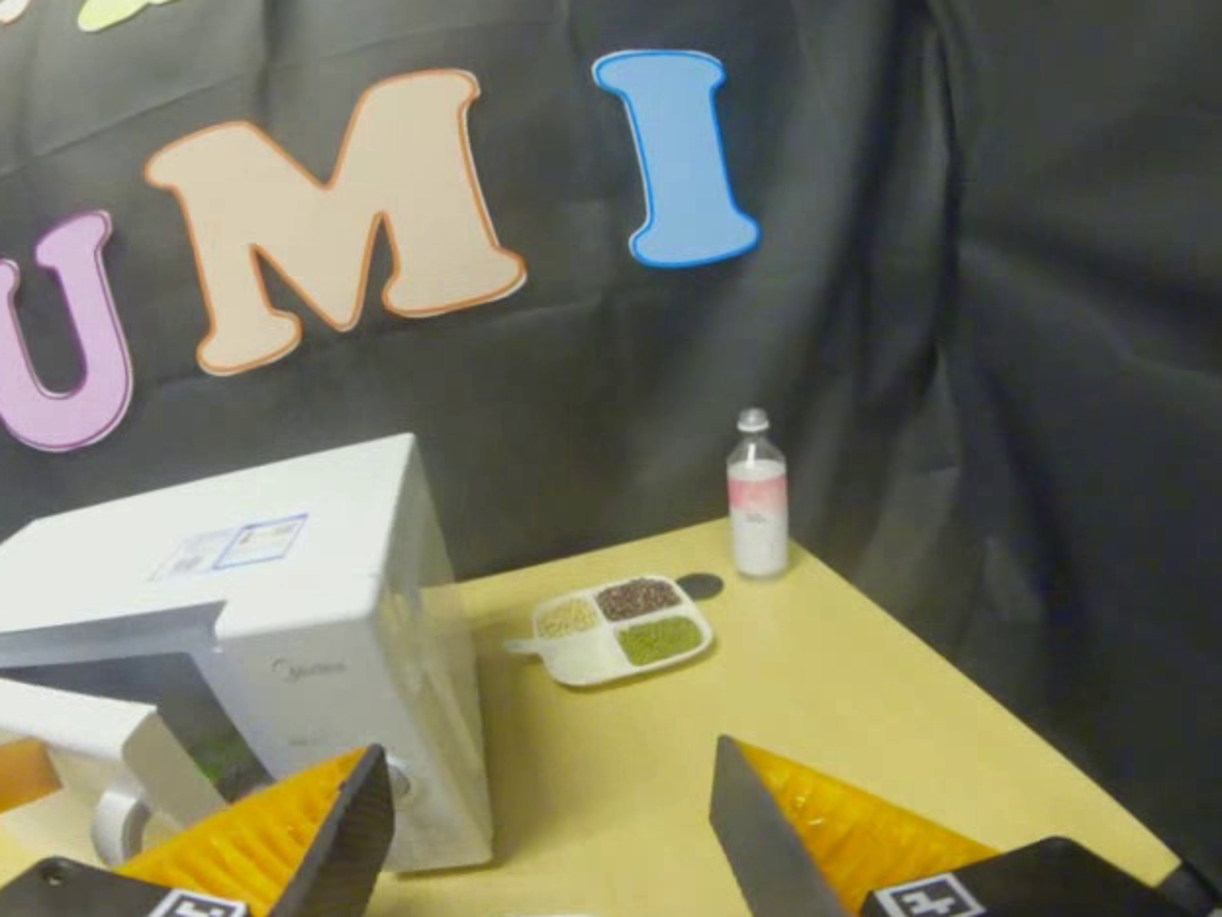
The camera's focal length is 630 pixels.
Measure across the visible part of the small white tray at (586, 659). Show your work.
True span ≈ 17.8 cm
Edges: (522, 654), (700, 609)
Span in the image = √((700 − 522)² + (654 − 609)²) = 184 px
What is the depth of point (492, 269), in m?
0.608
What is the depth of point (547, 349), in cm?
65.5
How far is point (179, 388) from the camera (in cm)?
60.8
